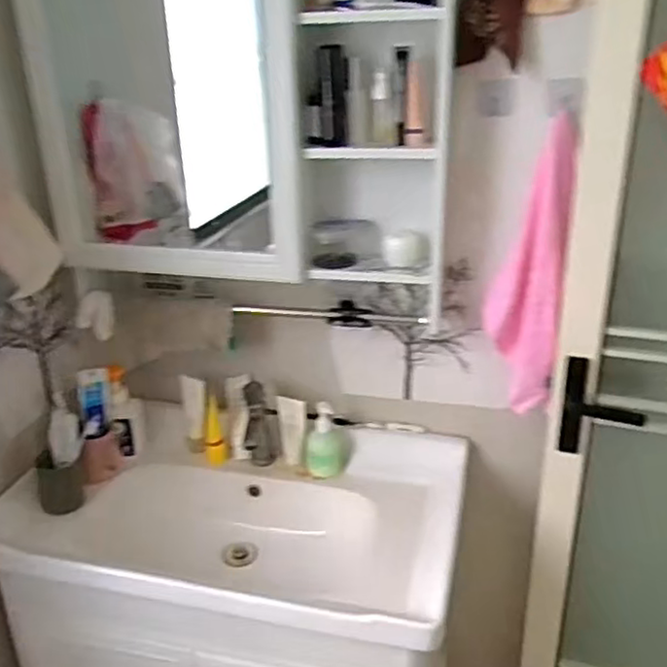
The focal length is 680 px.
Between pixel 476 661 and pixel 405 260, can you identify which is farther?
pixel 476 661

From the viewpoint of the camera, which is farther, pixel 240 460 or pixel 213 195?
pixel 213 195

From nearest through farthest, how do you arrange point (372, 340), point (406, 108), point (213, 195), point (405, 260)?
point (406, 108), point (405, 260), point (372, 340), point (213, 195)

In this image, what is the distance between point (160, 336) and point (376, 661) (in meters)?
0.722

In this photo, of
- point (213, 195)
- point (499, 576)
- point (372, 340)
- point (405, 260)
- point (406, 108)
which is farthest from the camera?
point (213, 195)

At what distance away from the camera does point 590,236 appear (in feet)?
3.400

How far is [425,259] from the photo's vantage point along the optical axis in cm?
117.3

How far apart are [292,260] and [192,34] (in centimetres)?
110.4

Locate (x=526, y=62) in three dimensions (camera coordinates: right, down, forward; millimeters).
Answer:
(291, -408, 1029)

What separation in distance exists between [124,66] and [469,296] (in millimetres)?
1322

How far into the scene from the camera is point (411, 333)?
1.285 m

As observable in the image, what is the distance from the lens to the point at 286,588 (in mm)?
1268

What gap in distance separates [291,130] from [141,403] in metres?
0.637

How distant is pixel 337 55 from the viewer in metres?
1.061

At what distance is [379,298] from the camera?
127.6cm

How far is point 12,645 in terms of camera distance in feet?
4.249

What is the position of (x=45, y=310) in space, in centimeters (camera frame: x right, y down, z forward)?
(-54.1, -4.3, 128.2)

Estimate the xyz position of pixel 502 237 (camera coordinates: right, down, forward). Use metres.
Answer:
(0.288, -0.163, 1.165)

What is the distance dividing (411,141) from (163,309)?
1.953 ft

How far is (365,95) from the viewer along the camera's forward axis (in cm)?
109.3

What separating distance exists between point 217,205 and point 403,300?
95.1cm

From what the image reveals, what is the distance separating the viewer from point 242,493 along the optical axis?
1.372 meters

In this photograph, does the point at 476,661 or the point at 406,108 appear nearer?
the point at 406,108
